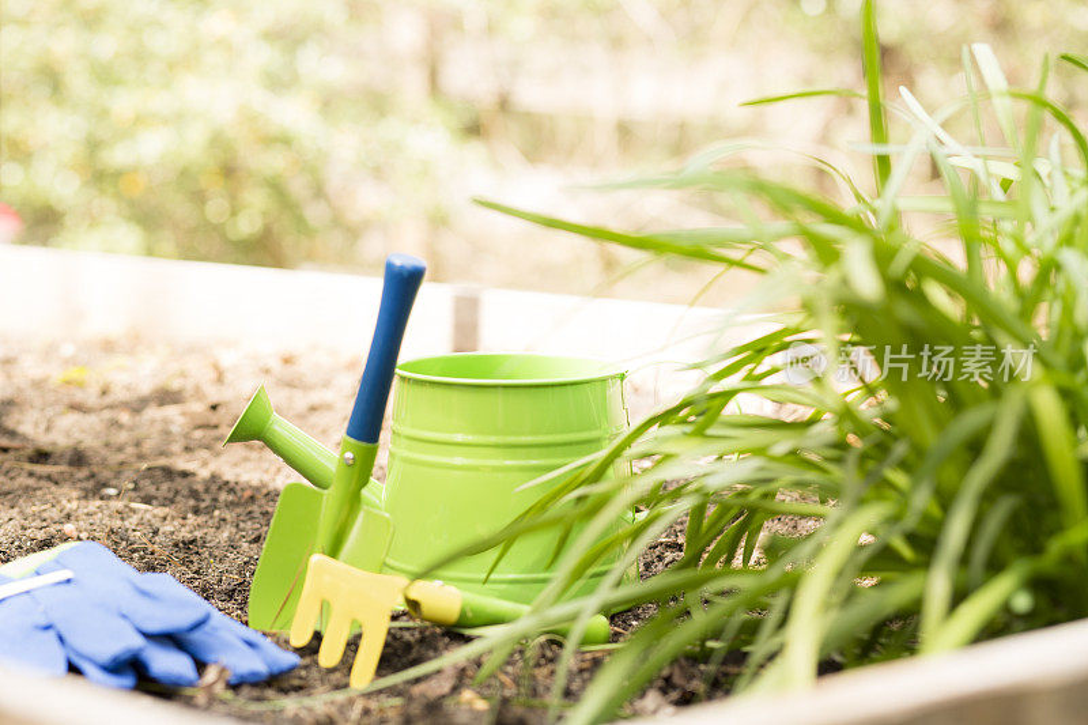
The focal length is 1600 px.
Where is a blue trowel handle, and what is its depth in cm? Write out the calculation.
Pixel: (385, 346)
Edges: (361, 441), (408, 255)
Size in pixels = sqrt((408 - 361)^2 + (441 - 255)^2) = 192 px
Physical size ≈ 9.5 cm
Distance = focal length * physical size / size in pixels = 1600 * 9.5 / 192 = 79.2 cm
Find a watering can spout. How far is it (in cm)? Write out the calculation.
Pixel: (283, 440)
Edges: (242, 411), (331, 475)
Size in pixels = sqrt((331 - 242)^2 + (475 - 411)^2) = 110 px
Physical size ≈ 5.7 cm
Distance = focal length * physical size / size in pixels = 1600 * 5.7 / 110 = 82.9 cm
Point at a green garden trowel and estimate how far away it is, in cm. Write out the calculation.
Pixel: (328, 472)
Edges: (271, 630), (407, 257)
Size in pixels = sqrt((407 - 271)^2 + (630 - 257)^2) = 397 px
Physical size ≈ 20.0 cm
Distance = focal length * physical size / size in pixels = 1600 * 20.0 / 397 = 80.6 cm
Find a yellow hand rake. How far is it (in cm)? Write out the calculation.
Pixel: (378, 611)
Edges: (297, 611), (607, 619)
Size in pixels = sqrt((607 - 297)^2 + (619 - 611)^2) = 310 px
Physical size ≈ 14.5 cm
Distance = focal length * physical size / size in pixels = 1600 * 14.5 / 310 = 74.8 cm
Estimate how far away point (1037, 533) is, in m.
0.669
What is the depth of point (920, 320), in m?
0.643
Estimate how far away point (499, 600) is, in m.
0.785
